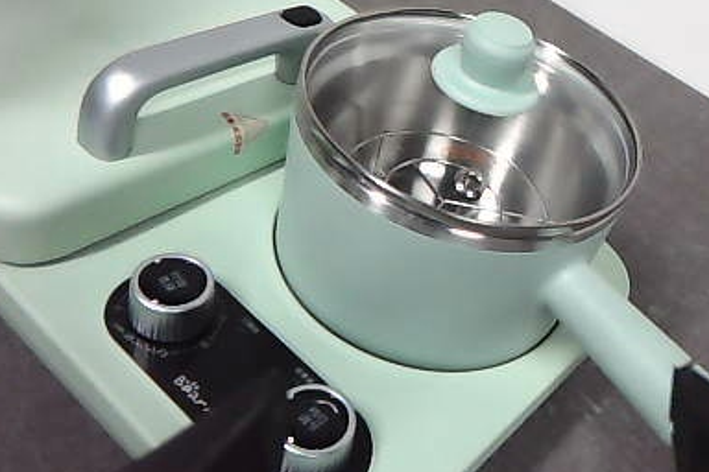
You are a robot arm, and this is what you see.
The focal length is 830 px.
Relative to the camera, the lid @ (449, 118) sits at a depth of 373 millimeters.
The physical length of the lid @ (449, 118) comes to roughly 158 millimeters.
